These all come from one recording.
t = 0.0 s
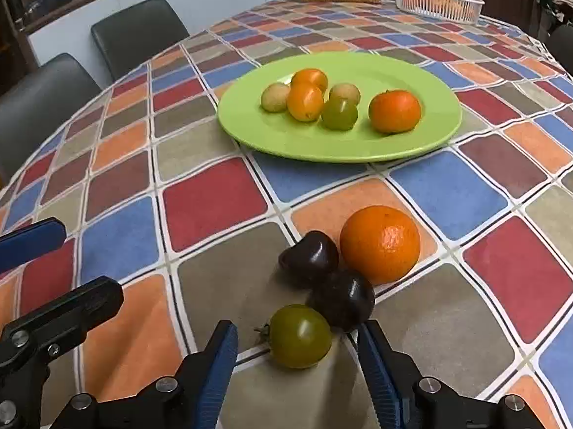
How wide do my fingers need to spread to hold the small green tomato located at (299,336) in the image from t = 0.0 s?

My estimate is 2.7cm.

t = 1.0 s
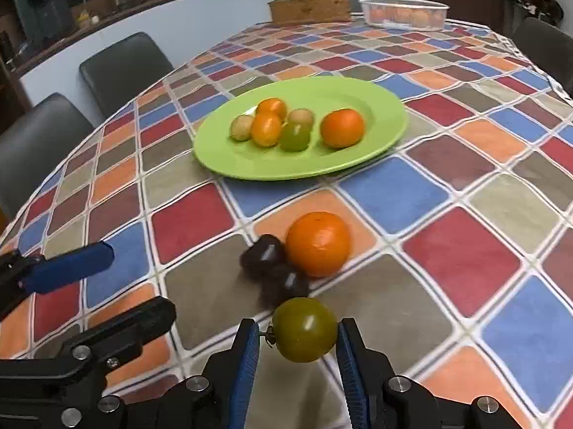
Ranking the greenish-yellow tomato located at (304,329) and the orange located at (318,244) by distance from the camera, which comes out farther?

The orange is further.

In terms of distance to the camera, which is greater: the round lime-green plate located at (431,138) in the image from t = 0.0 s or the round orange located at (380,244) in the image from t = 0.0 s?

The round lime-green plate lies farther out.

